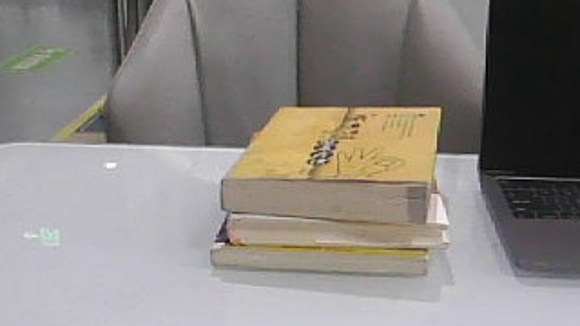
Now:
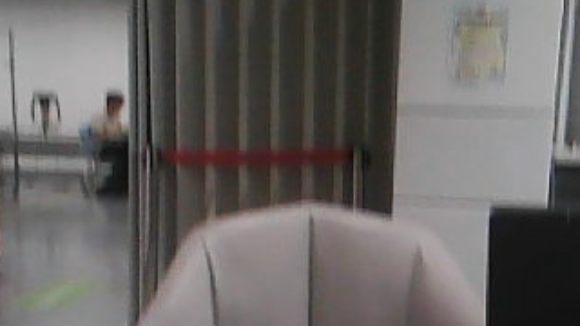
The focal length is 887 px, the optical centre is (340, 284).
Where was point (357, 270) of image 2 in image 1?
[348, 12]
